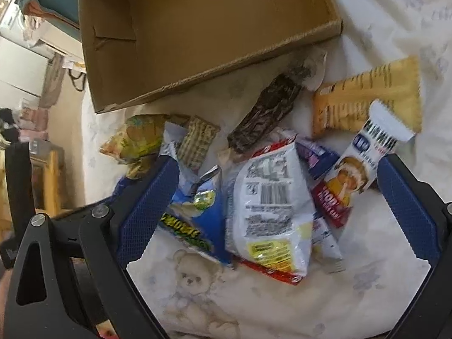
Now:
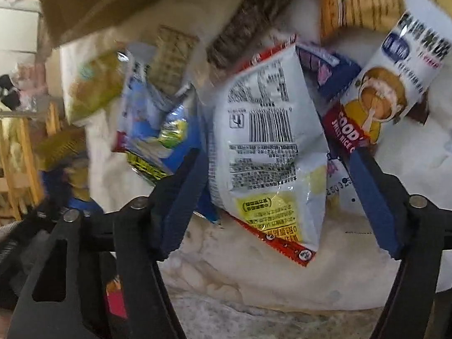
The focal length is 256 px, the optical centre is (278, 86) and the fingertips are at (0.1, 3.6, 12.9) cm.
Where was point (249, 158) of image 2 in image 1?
[260, 214]
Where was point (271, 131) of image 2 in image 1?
[276, 197]
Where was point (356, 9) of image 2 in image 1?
[336, 116]
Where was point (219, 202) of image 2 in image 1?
[232, 248]
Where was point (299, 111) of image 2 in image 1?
[295, 184]
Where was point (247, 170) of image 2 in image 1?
[257, 223]
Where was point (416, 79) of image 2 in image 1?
[373, 164]
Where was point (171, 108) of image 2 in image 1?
[201, 182]
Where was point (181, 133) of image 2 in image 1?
[210, 200]
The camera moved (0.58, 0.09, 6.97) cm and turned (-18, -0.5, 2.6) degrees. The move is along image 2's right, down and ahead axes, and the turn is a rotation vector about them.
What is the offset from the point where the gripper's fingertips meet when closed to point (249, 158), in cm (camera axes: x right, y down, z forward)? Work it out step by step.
In image 1: (260, 214)
Lens distortion: too large to triangulate
Depth ≈ 13.3 cm
Right of the camera ≈ -1.5 cm
Down from the camera ≈ 3.9 cm
Offset = (right, down, depth) - fingertips = (-1.5, 3.9, 13.3) - (0.1, 3.6, 12.9) = (-1.6, 0.3, 0.4) cm
Is that point where the fingertips would close? yes
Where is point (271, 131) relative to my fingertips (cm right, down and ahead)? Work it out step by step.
In image 1: (276, 197)
Lens distortion: too large to triangulate
Depth ≈ 13.2 cm
Right of the camera = (x - centre x) × depth / focal length = (271 - 278) × 13.2 / 256 = -0.4 cm
Down from the camera = (y - centre y) × depth / focal length = (131 - 86) × 13.2 / 256 = 2.3 cm
Offset = (right, down, depth) - fingertips = (-0.4, 2.3, 13.2) - (0.1, 3.6, 12.9) = (-0.5, -1.3, 0.3) cm
Is that point where the fingertips would close? maybe
